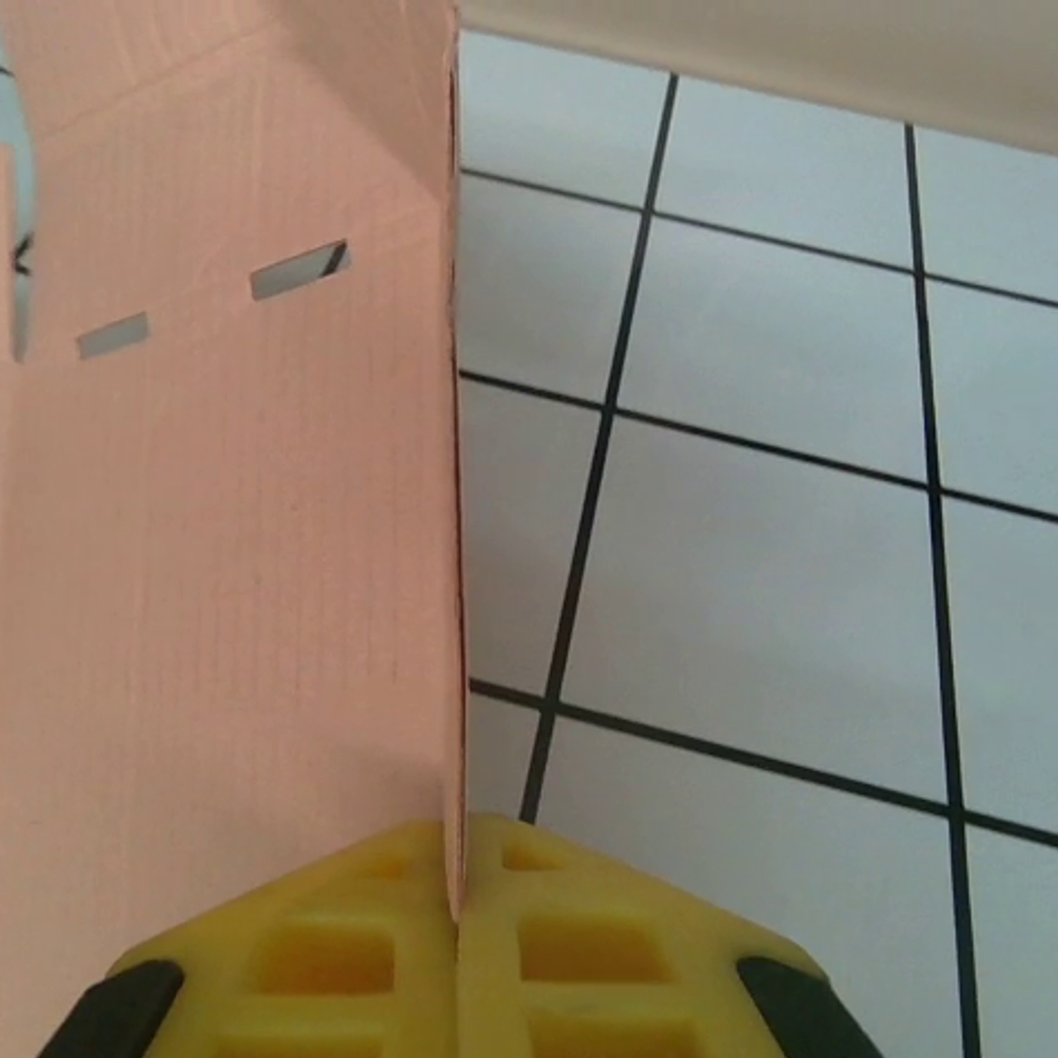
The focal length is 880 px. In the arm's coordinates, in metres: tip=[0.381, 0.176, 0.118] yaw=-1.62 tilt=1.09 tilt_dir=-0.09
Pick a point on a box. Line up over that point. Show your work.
Box: at (190, 555)
Spot straight below the gripper: (415, 1015)
Error right in the picture ≈ -0.039 m
Error up in the picture ≈ 0.053 m
Picture right, in the arm's axes = (cos(yaw), sin(yaw)) = (cos(-1.62), sin(-1.62)) = (-0.049, -0.999)
Picture up, in the arm's axes = (-sin(yaw), cos(yaw)) = (0.999, -0.049)
Move = error right · picture right + error up · picture up = -0.039 · (-0.049, -0.999) + 0.053 · (0.999, -0.049) = (0.055, 0.036) m
Goal = tip + move = (0.381, 0.176) + (0.055, 0.036) = (0.436, 0.212) m
Length of the move = √(0.055² + 0.036²) = 0.066 m
Lined up before the move (within 0.02 m)? 0.066 ≥ 0.02, so no
